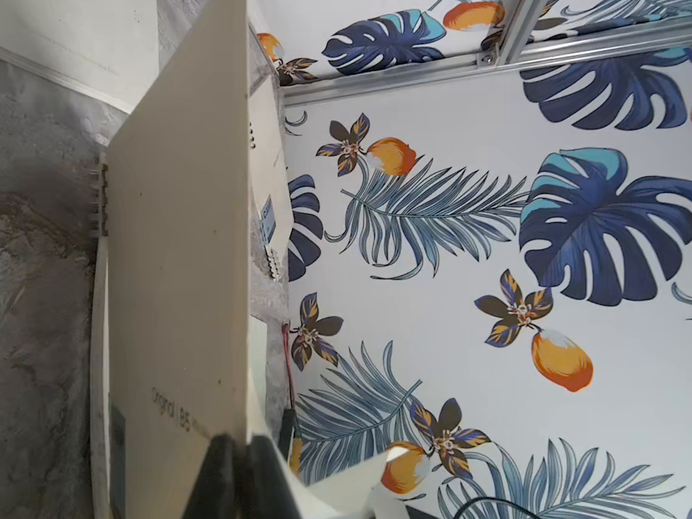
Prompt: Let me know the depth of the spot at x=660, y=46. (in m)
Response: Around 0.786 m.

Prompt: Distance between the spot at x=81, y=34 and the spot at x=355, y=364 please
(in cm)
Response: My estimate is 68.4 cm.

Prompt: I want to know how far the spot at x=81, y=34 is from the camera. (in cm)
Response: It's about 21.5 cm away.

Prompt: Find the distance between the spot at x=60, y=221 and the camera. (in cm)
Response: It's about 20.3 cm away.

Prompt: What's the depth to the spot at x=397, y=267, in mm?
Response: Depth: 810 mm.

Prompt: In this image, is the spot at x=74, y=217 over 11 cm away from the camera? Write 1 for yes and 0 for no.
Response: 1

